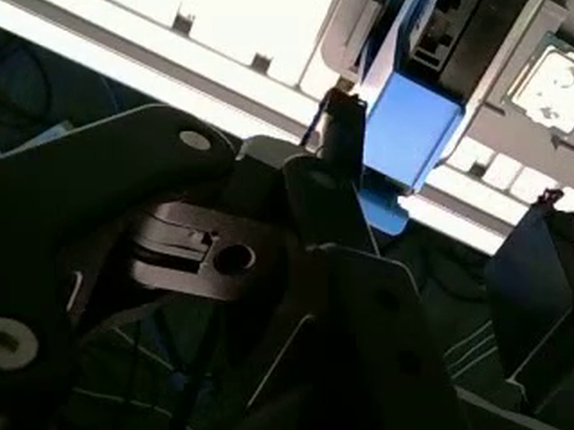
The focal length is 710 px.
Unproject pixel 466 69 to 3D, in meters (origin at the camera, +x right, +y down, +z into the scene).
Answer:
(0.045, -0.036, 0.174)

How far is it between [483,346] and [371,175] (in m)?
1.33

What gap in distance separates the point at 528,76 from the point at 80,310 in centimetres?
26.4

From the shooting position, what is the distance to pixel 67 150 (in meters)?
0.10

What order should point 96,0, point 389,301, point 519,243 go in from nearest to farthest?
point 389,301 < point 519,243 < point 96,0

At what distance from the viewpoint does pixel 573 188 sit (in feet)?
1.12

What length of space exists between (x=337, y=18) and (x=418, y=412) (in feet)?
0.89

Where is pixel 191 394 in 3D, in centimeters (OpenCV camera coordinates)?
(-14.2, 27.3, 109.6)

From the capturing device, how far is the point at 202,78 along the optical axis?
356 millimetres

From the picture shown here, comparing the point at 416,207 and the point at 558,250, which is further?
the point at 416,207

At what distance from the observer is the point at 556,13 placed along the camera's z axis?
0.29 meters

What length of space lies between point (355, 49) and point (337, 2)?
23 millimetres

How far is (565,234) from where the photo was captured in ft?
0.45

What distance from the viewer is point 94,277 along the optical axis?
0.09m

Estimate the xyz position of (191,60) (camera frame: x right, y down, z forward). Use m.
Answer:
(-0.044, -0.073, 0.349)

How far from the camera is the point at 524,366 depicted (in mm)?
121

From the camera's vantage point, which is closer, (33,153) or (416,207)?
(33,153)

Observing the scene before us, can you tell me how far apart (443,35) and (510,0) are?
1.7 cm

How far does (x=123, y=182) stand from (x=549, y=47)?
0.25 metres

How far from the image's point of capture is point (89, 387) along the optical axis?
63.20 inches

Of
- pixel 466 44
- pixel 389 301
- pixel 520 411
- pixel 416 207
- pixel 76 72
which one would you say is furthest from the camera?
pixel 76 72

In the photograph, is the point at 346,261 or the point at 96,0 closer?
the point at 346,261

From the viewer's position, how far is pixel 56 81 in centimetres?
127.8
